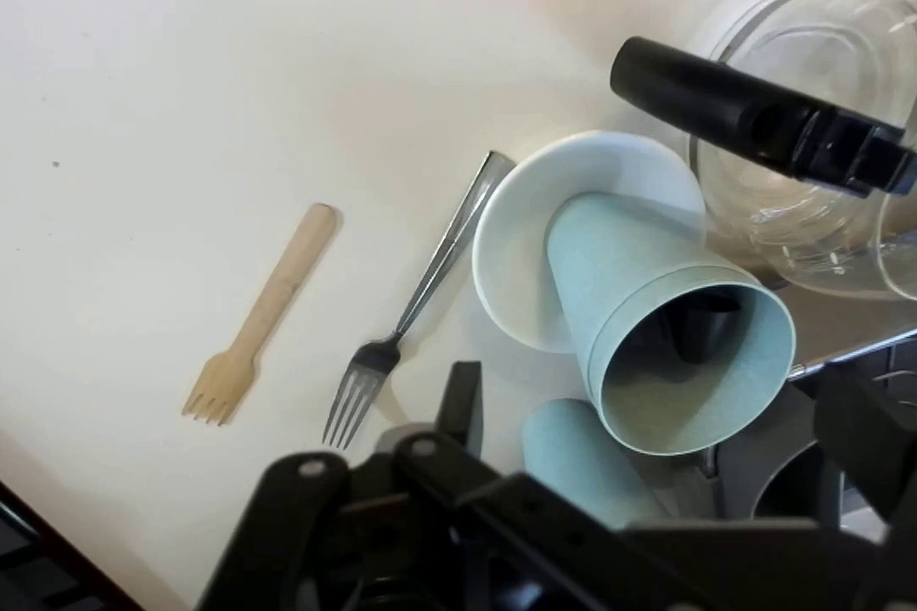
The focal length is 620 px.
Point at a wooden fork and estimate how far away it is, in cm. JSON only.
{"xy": [228, 372], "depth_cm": 36.7}
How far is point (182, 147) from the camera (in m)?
0.299
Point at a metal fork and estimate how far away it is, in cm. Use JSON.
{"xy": [376, 357], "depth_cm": 38.2}
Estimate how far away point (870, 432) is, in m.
0.134
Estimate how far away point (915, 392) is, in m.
0.447
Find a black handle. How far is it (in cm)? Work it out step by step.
Location: (824, 145)
Edges: (612, 67), (916, 178)
Span in pixels = √((916 - 612)² + (178 - 67)²) = 324 px
Physical span ≈ 12.9 cm
Distance = focal length × physical span / span in pixels = 620 × 12.9 / 324 = 24.7 cm
